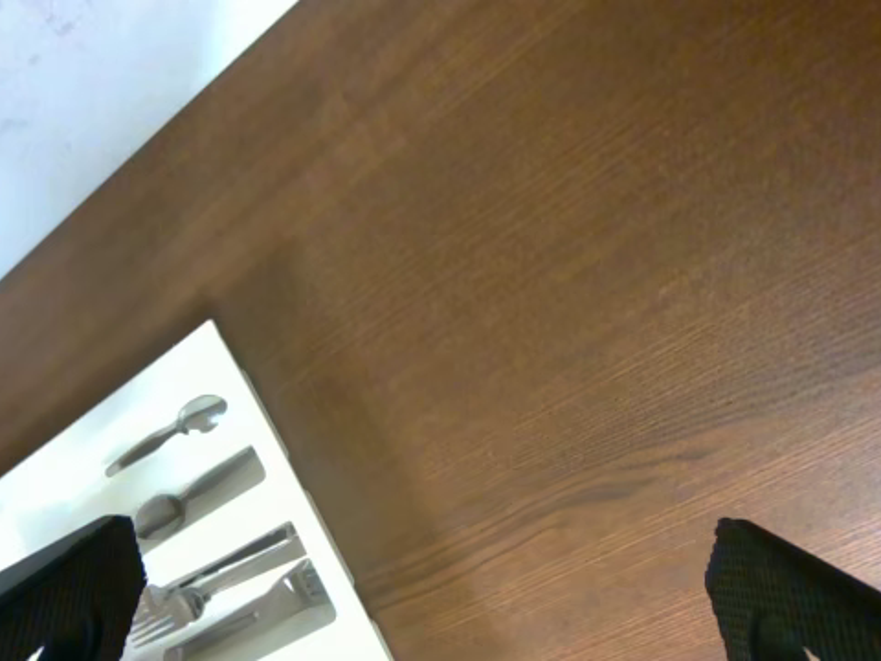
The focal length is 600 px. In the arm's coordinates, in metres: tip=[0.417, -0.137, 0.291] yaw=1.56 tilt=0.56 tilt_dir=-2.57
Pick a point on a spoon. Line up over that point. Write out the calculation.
Spoon: at (197, 419)
Spot straight below the gripper: (574, 397)
Gap right in the image ≈ -0.286 m
Gap up in the image ≈ -0.027 m
Image right, in the arm's axes = (cos(yaw), sin(yaw)) = (cos(1.56), sin(1.56)) = (0.011, 1.000)
Image up, in the arm's axes = (-sin(yaw), cos(yaw)) = (-1.000, 0.011)
Move = gap right × image right + gap up × image up = -0.286 × (0.011, 1.000) + (-0.027) × (-1.000, 0.011) = (0.024, -0.286) m
Goal = tip + move = (0.417, -0.137) + (0.024, -0.286) = (0.441, -0.423) m
Length of the move = √(0.024² + (-0.286)²) = 0.287 m
Lined up to begin with (within 0.02 m)? 0.287 ≥ 0.02, so no
